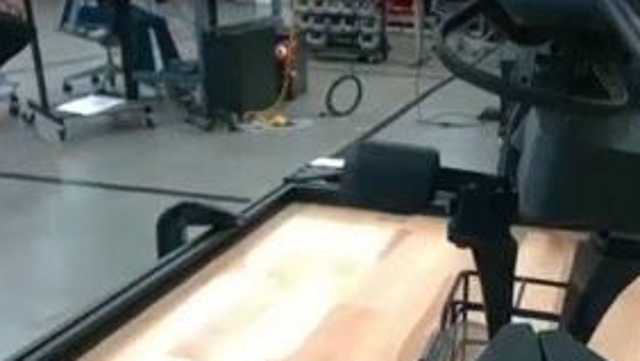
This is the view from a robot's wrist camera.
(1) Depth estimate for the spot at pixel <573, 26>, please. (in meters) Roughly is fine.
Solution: The spot at pixel <573, 26> is at a depth of 0.22 m.
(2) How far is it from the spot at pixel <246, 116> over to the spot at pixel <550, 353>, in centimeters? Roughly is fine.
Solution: As the crow flies, the spot at pixel <246, 116> to the spot at pixel <550, 353> is 404 cm.
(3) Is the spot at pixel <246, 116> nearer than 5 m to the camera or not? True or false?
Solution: True.
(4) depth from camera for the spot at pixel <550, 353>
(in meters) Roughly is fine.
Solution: Relative to the camera, the spot at pixel <550, 353> sits at a depth of 0.09 m.
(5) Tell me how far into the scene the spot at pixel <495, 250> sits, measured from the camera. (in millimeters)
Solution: The spot at pixel <495, 250> has a depth from the camera of 307 mm.
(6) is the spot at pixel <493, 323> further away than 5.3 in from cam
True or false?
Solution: True.
